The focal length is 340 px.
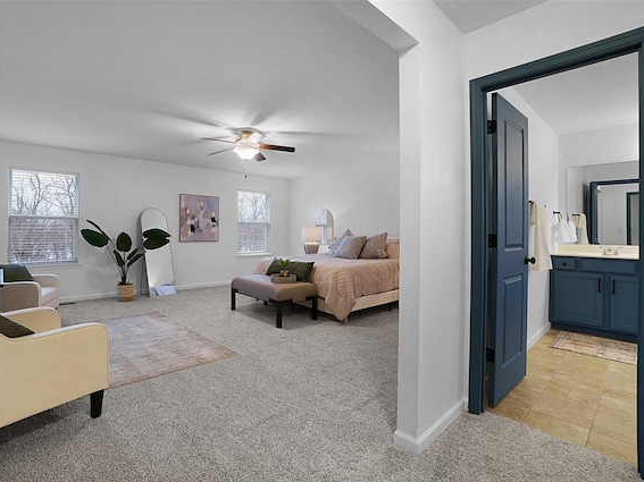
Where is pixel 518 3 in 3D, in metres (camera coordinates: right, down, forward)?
(1.09, -1.32, 1.96)

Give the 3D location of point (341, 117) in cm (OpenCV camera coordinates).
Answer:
(22, -143, 399)

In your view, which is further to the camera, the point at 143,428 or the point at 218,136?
the point at 218,136

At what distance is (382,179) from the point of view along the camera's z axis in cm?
640

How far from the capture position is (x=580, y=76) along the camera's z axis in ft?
8.97

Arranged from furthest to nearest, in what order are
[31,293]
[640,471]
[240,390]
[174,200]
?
[174,200], [31,293], [240,390], [640,471]

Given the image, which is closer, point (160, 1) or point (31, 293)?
point (160, 1)

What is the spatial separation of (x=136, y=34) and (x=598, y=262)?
468 centimetres

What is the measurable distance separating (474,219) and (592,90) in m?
1.88

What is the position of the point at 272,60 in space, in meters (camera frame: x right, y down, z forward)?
(-0.39, -1.40, 2.64)

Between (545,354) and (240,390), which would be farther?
(545,354)

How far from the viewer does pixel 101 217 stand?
5.61 m

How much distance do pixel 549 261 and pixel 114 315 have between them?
5.10 meters

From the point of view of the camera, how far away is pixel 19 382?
1.59 meters

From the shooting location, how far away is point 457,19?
2.09 m

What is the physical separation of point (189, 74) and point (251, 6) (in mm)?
1091

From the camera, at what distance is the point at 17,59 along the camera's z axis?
2514mm

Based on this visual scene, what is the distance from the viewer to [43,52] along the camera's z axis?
2.43 meters

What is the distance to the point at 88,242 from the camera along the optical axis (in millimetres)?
5289

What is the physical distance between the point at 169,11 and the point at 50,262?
4904 millimetres

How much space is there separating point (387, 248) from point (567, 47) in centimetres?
391

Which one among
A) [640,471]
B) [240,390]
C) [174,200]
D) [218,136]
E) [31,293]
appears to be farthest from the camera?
[174,200]

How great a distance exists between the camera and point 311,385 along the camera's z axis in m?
2.53
